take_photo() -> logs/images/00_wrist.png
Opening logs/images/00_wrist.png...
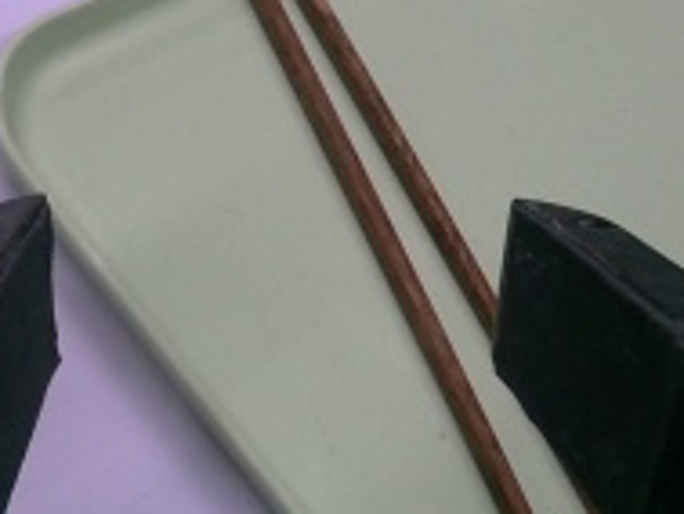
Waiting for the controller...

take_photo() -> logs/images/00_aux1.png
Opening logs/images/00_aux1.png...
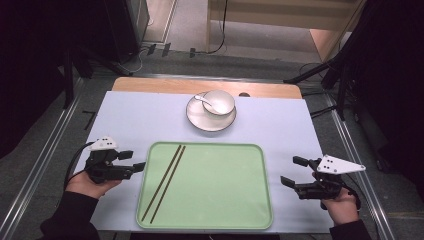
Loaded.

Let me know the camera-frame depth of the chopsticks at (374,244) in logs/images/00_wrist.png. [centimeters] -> 20.7
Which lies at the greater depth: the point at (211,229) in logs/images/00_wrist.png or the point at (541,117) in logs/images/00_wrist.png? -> point at (541,117) in logs/images/00_wrist.png
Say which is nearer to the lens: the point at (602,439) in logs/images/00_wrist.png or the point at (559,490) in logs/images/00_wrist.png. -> point at (602,439) in logs/images/00_wrist.png
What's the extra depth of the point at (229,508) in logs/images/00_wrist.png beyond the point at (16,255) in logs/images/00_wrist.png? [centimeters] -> 8.4
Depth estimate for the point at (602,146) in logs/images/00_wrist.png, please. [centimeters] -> 25.8
